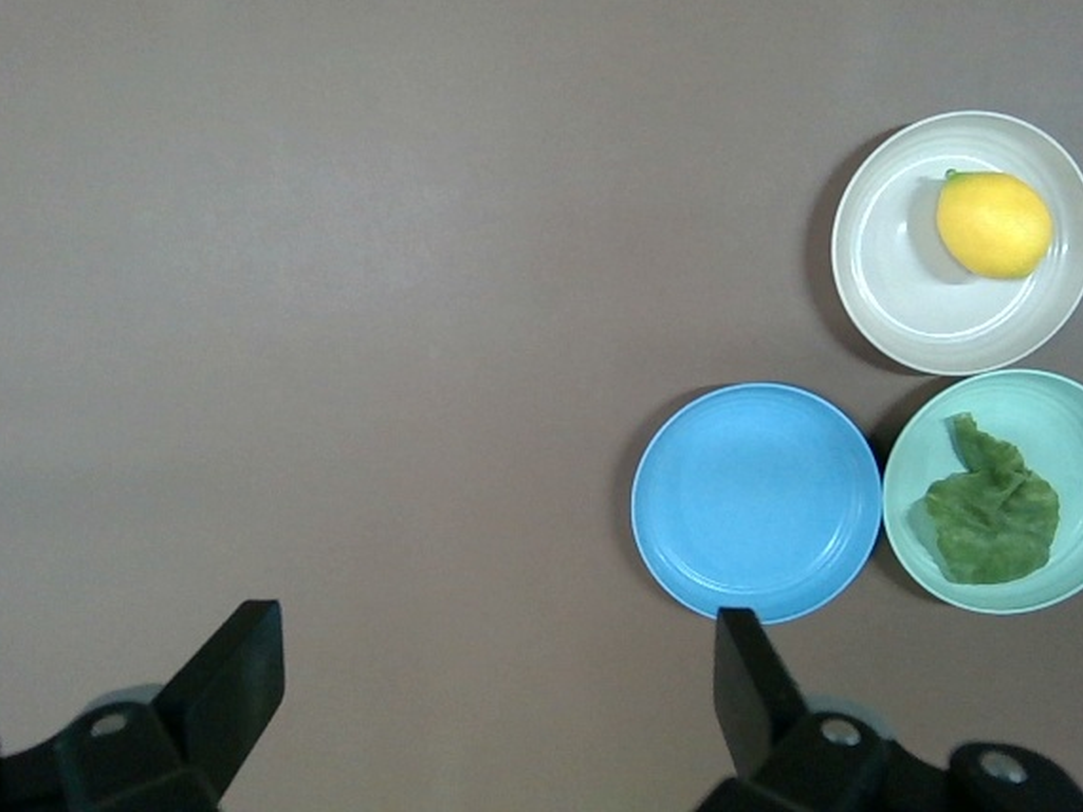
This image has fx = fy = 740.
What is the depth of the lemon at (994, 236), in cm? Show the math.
Physical span ≈ 7.3 cm
Opposite edges: (993, 275), (997, 173)
Apparent span = sqrt((997 - 993)^2 + (275 - 173)^2) = 102 px
Distance = focal length * physical span / apparent span = 740 * 7.3 / 102 = 53.0 cm
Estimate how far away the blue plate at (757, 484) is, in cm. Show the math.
Physical span ≈ 19.6 cm
Opposite edges: (634, 502), (881, 502)
Apparent span = 881 - 634 = 247 px
Distance = focal length * physical span / apparent span = 740 * 19.6 / 247 = 58.7 cm
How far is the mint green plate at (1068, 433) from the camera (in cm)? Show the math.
Physical span ≈ 19.6 cm
Opposite edges: (1011, 370), (1011, 611)
Apparent span = 611 - 370 = 241 px
Distance = focal length * physical span / apparent span = 740 * 19.6 / 241 = 60.2 cm
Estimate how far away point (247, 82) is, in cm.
58.2
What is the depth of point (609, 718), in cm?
63.3
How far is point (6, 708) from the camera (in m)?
0.651
